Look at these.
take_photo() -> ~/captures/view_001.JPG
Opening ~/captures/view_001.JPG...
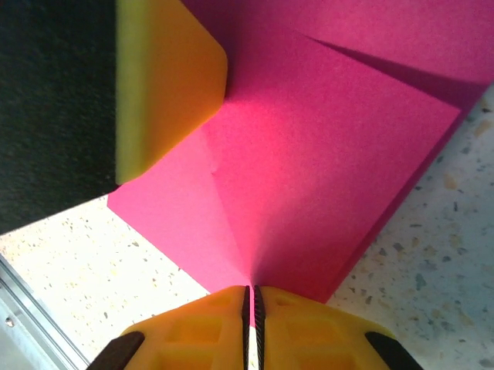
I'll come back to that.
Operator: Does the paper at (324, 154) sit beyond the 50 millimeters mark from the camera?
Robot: Yes
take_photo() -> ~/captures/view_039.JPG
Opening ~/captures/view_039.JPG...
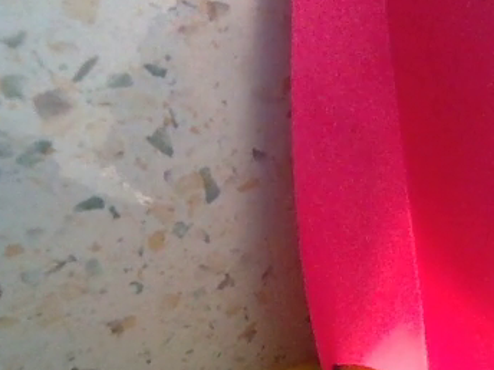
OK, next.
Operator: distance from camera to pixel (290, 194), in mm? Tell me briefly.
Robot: 80 millimeters.
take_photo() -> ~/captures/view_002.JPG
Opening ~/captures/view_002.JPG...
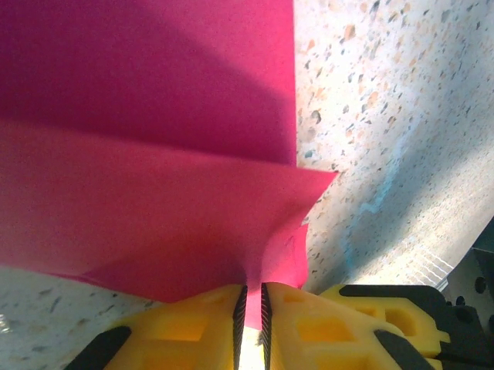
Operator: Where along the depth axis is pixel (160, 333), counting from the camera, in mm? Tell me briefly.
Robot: It's about 65 millimeters away.
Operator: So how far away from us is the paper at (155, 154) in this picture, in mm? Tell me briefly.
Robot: Estimated at 51 millimeters.
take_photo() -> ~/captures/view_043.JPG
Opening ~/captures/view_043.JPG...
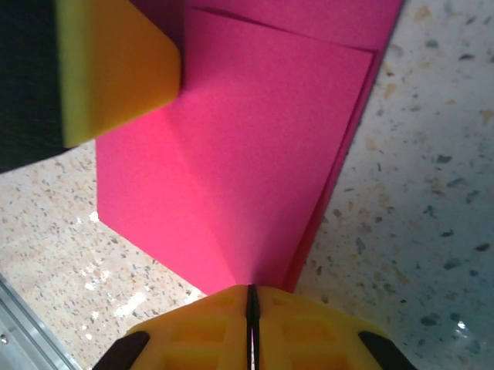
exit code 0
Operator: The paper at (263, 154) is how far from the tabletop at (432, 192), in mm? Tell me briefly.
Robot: Roughly 41 millimeters.
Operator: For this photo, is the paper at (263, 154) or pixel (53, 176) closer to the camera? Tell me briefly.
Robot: The paper at (263, 154) is nearer the lens.
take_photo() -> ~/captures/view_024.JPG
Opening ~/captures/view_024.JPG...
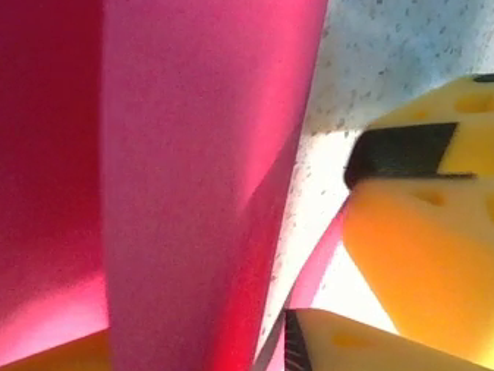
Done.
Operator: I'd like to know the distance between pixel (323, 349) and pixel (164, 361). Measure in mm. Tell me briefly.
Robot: 20 millimeters or so.
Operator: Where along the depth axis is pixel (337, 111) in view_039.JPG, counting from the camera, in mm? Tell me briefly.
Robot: Somewhere near 71 millimeters.
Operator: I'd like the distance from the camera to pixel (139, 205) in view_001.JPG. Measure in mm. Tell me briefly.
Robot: About 115 millimeters from the camera.
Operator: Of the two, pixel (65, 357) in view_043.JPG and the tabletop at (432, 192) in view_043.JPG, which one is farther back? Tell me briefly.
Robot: Looks like pixel (65, 357) in view_043.JPG.
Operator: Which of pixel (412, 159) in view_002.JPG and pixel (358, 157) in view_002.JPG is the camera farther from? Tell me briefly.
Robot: I think pixel (412, 159) in view_002.JPG.
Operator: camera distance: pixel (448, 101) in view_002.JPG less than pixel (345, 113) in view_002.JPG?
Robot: No
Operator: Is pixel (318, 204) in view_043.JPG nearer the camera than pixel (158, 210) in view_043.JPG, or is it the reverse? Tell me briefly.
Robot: Going with pixel (318, 204) in view_043.JPG.
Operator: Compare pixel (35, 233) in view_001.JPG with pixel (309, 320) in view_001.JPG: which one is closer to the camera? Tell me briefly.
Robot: That's pixel (309, 320) in view_001.JPG.
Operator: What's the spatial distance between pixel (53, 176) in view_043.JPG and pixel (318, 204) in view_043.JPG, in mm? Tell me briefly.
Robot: The distance is about 138 millimeters.
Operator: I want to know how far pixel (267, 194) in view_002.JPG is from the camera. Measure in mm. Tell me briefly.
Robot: The depth is 74 millimeters.
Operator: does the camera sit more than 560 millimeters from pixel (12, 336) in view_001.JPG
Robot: No
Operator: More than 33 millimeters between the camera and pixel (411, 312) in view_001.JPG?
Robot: Yes
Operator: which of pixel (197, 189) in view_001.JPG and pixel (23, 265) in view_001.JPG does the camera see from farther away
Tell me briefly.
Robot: Pixel (23, 265) in view_001.JPG, I'd say.
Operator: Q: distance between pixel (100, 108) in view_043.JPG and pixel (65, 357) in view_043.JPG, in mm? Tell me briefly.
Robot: I get 235 millimeters.
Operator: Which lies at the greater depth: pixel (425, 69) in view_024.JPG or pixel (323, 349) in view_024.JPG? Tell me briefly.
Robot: Pixel (425, 69) in view_024.JPG is the farther one.
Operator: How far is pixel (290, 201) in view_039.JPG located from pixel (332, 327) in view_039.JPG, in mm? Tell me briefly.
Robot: I'd say 19 millimeters.
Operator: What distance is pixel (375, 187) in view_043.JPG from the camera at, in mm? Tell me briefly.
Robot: Maybe 70 millimeters.
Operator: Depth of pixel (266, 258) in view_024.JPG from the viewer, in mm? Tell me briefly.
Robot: The depth is 135 millimeters.
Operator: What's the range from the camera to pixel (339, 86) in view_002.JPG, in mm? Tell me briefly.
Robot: 73 millimeters or so.
